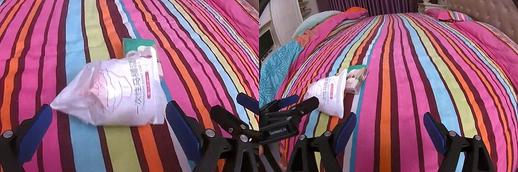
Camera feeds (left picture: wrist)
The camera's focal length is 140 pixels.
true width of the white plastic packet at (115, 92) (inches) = 3
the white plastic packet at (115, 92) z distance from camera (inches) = 5
